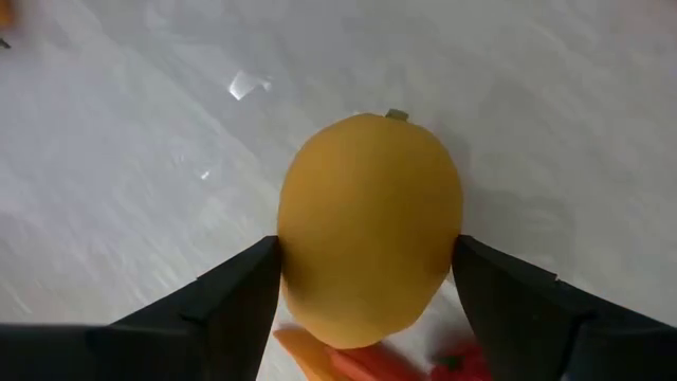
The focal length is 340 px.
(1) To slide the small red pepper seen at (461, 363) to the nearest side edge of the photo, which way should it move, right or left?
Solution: Right.
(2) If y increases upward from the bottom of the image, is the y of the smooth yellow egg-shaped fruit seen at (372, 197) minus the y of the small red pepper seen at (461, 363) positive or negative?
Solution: Positive.
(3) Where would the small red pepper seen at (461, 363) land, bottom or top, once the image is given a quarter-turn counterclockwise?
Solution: Top.
